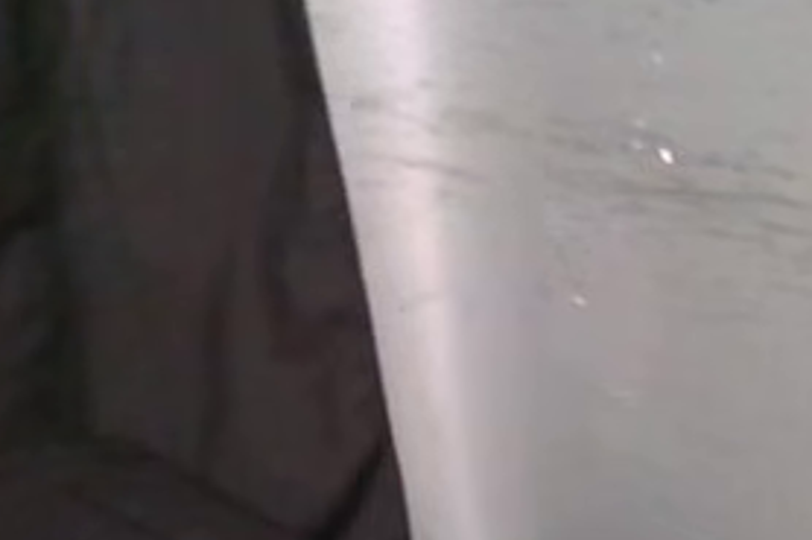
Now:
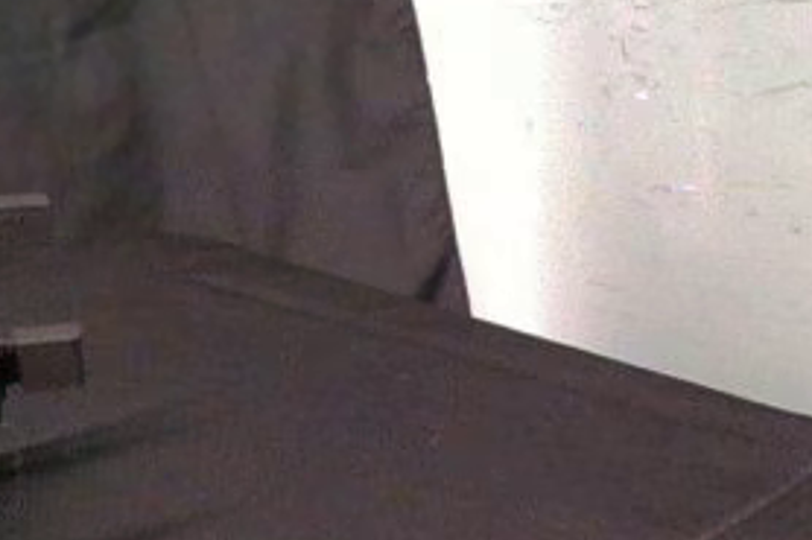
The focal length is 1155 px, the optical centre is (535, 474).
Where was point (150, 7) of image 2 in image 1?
[78, 209]
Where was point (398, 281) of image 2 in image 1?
[328, 478]
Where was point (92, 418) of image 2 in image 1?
out of view
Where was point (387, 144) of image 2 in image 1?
[321, 337]
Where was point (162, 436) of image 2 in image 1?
out of view
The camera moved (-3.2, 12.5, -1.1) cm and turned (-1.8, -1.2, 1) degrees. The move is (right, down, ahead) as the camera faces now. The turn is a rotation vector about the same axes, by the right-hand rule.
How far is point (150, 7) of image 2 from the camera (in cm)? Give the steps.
Same point in image 1: (78, 209)
Lens distortion: small
Without the rotation = (78, 209) rotated by (1.8, 1.2, -1) degrees = (98, 181)
Shift in y = 181 − 7 = 174 px
Pixels from centre = 181 − 474 = -293 px
Depth = (focal length × move down − pixels from centre × move ahead) ÷ shift = (1155 × 12.5 − (-293) × (-1.1)) ÷ 174 = (14437.5 − 322.3) ÷ 174 = 14115.2 ÷ 174 = 81.1 cm
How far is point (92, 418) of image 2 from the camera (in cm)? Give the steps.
Same point in image 1: out of view, so can't triangulate
Depth ≈ 52.9 cm
